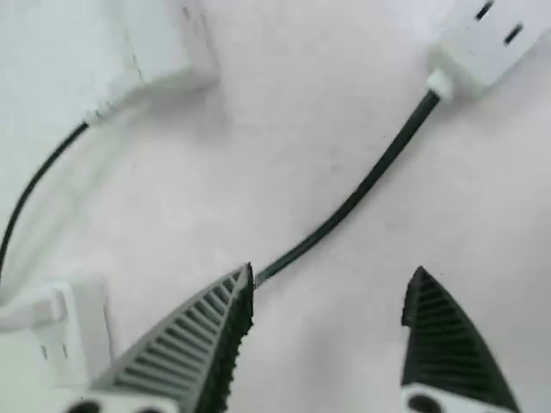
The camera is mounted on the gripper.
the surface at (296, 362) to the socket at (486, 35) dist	15.5cm
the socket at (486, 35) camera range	14.3cm
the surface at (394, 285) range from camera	16.5cm
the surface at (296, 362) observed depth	18.0cm
